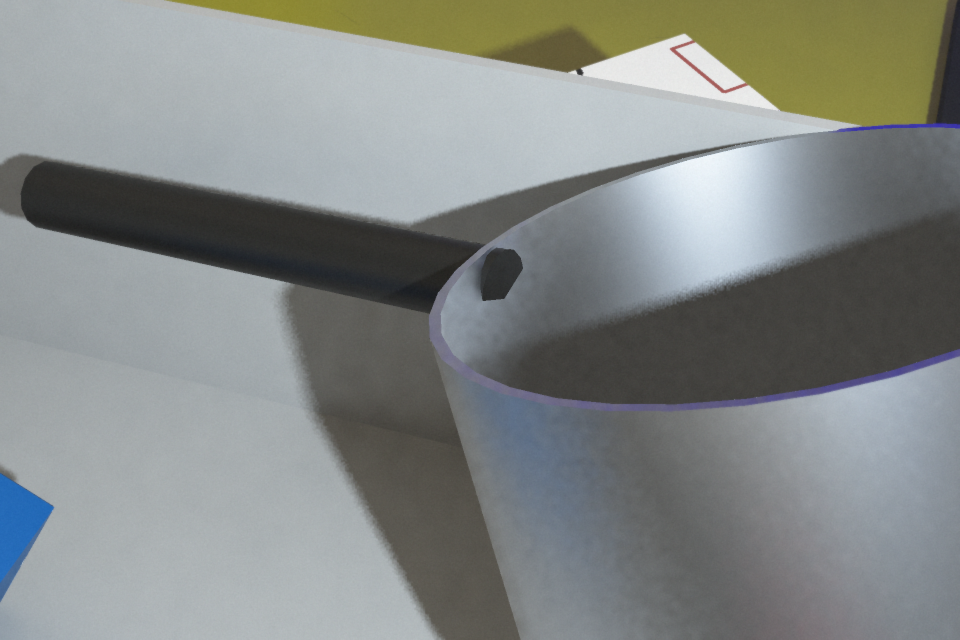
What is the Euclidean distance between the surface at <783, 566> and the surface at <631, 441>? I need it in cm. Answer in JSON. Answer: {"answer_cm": 4.0}
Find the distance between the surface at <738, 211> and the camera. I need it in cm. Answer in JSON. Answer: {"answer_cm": 48.6}
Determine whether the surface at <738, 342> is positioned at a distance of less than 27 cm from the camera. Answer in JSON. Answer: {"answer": false}
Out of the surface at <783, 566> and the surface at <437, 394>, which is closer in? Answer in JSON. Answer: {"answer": "surface at <783, 566>"}
